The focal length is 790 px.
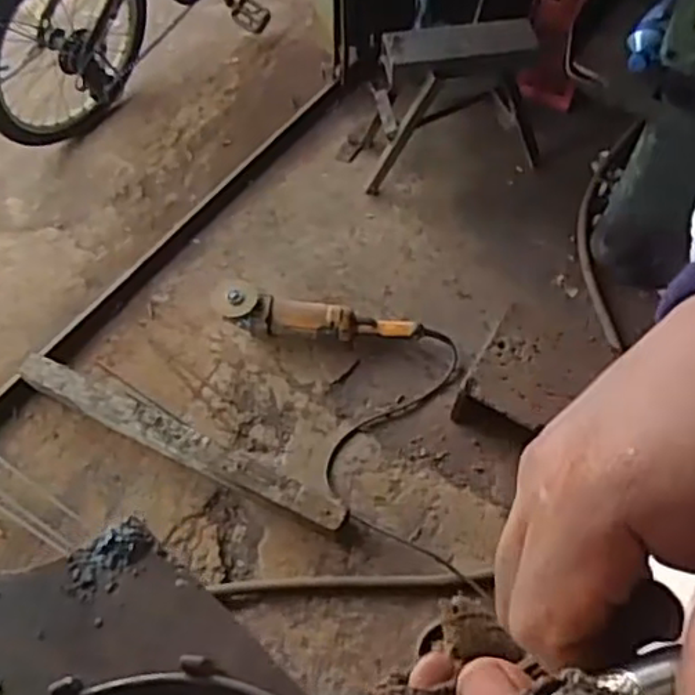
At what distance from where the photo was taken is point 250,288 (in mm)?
1413

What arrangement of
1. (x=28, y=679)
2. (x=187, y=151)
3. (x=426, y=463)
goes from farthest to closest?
(x=187, y=151)
(x=426, y=463)
(x=28, y=679)

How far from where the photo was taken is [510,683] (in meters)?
0.20

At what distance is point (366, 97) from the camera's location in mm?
1717

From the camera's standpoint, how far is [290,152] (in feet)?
5.41

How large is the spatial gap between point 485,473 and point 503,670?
1.11 metres

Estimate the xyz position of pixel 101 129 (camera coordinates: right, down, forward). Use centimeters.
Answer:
(-57.6, -51.2, 180.8)

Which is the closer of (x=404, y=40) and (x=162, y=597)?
(x=162, y=597)

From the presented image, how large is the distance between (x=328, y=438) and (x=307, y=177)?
581 millimetres

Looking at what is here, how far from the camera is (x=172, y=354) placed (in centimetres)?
142.3

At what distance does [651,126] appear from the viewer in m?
1.27

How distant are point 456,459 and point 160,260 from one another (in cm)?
69.4

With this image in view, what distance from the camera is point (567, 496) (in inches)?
8.26

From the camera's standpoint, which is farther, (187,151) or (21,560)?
(187,151)

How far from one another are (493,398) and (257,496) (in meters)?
0.40

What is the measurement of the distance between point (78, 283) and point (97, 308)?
0.08 meters

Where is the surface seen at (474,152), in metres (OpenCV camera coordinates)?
(0.260, -0.400, 1.619)

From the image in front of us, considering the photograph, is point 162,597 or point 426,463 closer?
point 162,597

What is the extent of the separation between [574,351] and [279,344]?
0.50 meters

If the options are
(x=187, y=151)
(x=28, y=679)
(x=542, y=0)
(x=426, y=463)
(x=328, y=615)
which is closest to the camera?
(x=28, y=679)

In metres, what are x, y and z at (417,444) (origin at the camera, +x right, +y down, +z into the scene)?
(0.116, 0.160, 1.325)

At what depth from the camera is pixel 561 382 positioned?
1240mm

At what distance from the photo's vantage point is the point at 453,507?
4.140 ft
